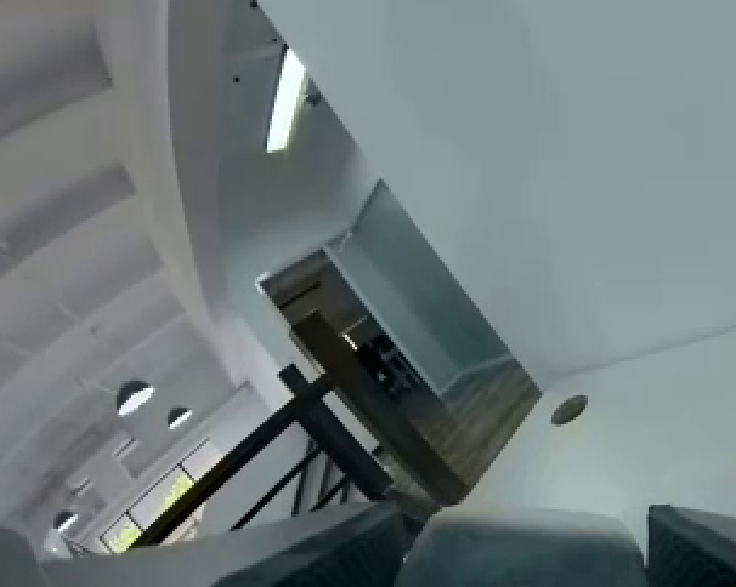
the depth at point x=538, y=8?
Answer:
32.0 centimeters
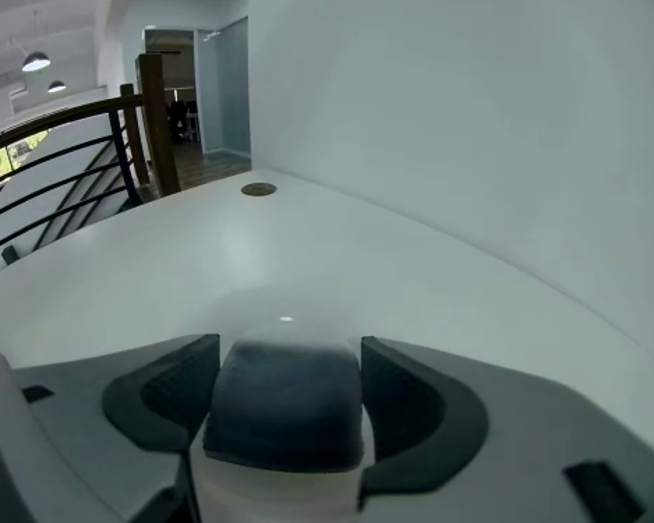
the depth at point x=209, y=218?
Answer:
25.5 centimeters
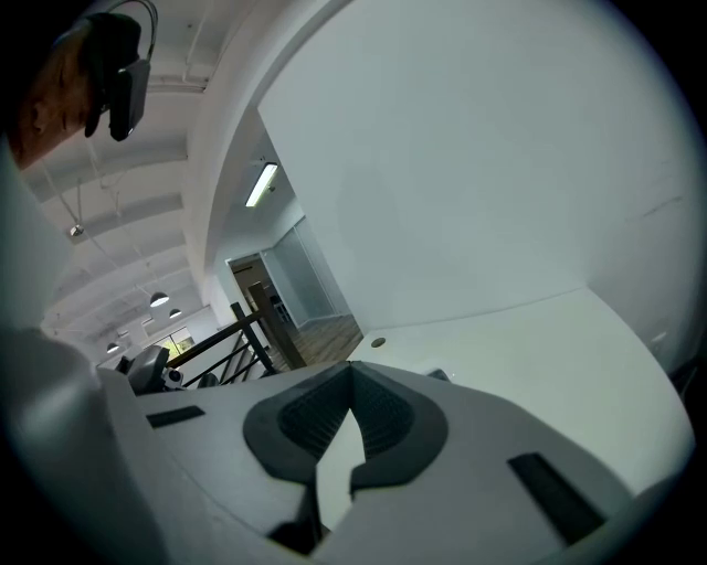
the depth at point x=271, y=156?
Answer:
268.2 centimeters
